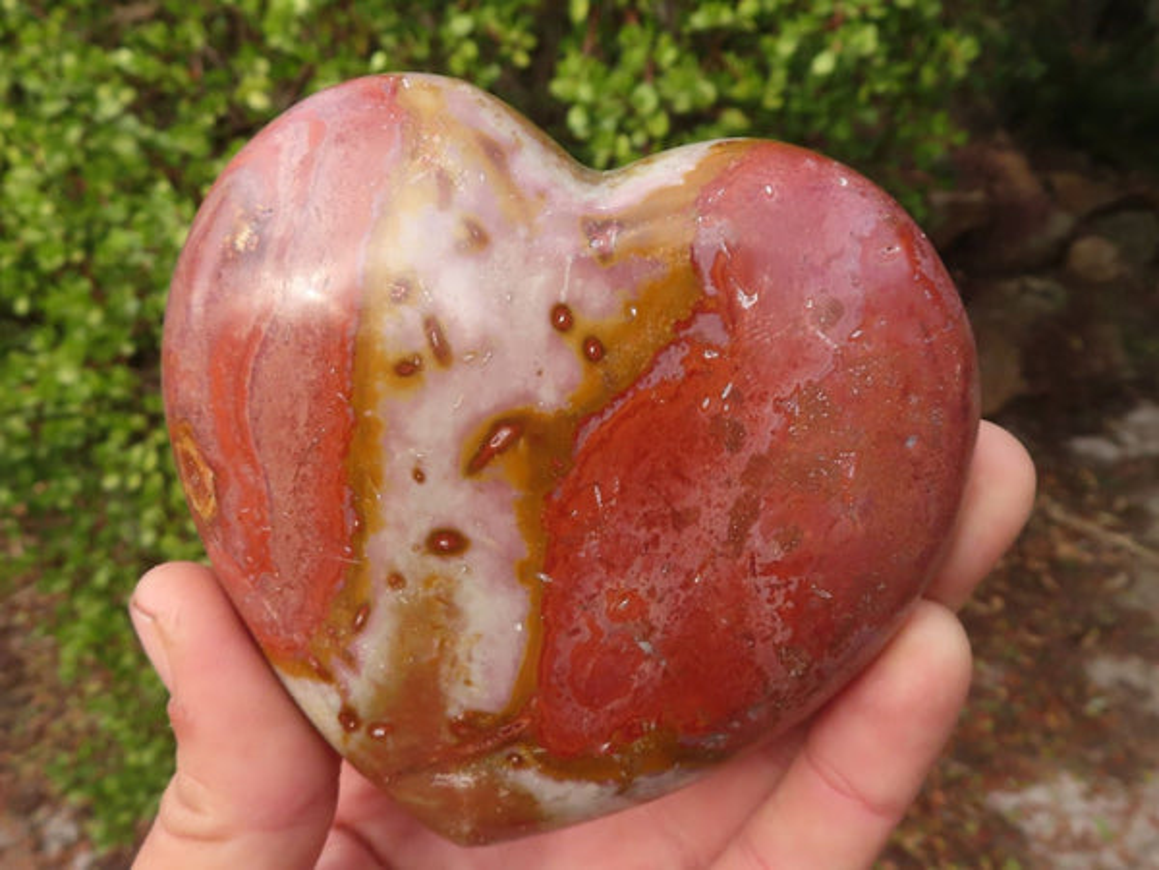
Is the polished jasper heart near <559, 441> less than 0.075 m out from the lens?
No
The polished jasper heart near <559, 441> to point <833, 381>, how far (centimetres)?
Approximately 3.4 cm
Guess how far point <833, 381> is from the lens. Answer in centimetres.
Approximately 16.9 cm
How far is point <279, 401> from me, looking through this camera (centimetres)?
Approximately 16.6 cm
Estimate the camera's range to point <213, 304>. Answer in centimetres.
Approximately 16.8 cm
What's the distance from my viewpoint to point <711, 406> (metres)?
Approximately 0.169 m
